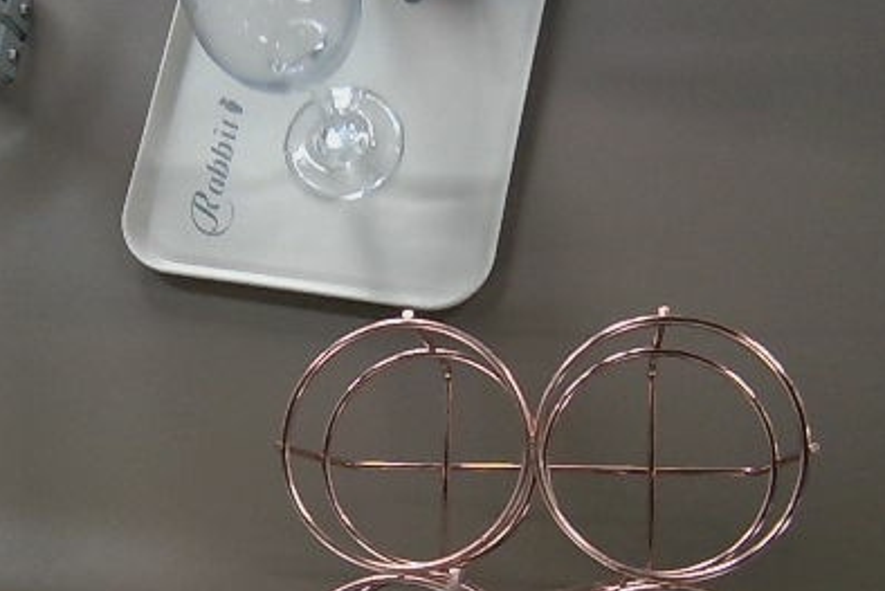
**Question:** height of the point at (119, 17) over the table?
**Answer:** 0.000 m

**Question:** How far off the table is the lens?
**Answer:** 0.548 m

